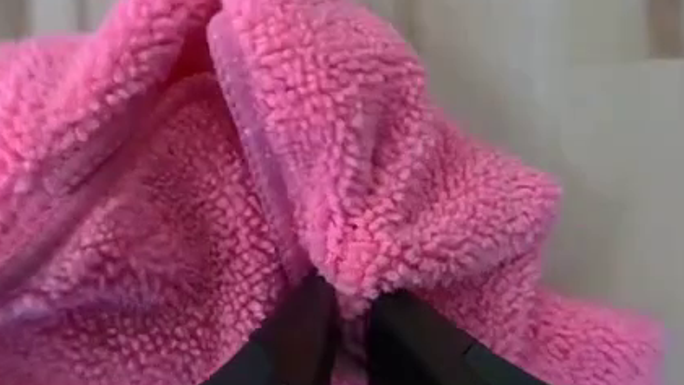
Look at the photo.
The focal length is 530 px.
More than 0.2 m between the camera and the crumpled pink towel near (156,221)? Answer: No
How far from the camera would you say the point at (232,23) is in m? Answer: 0.099
What depth does the camera see the point at (19,219) at in m? Answer: 0.093
Depth estimate for the point at (442,107), please. Measure in m. Answer: 0.141
Which is at less depth: the point at (268,350) or the point at (513,307)? Answer: point at (268,350)
Can you tell how far the point at (532,182) is from the camera in m? Answer: 0.115
